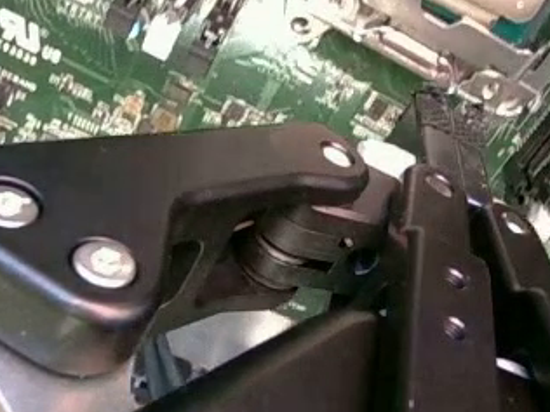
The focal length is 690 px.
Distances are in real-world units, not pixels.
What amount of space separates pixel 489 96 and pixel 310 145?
3.39 inches

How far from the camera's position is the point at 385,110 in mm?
193

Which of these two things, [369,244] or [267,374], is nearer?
[267,374]

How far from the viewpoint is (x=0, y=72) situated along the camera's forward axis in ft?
0.669

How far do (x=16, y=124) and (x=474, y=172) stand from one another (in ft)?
0.453

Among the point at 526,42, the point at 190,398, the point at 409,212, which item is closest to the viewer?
the point at 190,398

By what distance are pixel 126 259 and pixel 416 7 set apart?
0.395 ft

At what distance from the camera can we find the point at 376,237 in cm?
11.5

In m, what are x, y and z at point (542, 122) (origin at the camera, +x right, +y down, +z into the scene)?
(0.075, -0.024, 0.187)

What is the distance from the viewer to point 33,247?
0.236ft

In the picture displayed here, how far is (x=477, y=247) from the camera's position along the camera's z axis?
4.68 inches

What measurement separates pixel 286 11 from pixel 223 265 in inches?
3.66

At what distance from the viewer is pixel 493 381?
75mm

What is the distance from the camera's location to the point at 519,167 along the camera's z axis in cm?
19.2

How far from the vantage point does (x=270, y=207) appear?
10.6cm

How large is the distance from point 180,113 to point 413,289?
0.131m

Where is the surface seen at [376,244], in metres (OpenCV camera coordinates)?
(0.017, 0.006, 0.115)

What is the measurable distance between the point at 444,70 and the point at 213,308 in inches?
4.08

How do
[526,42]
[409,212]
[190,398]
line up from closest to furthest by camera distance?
1. [190,398]
2. [409,212]
3. [526,42]

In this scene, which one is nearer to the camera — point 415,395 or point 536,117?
point 415,395

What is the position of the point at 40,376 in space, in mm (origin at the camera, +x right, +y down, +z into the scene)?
(-23, 17, 73)

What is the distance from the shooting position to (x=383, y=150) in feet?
0.457
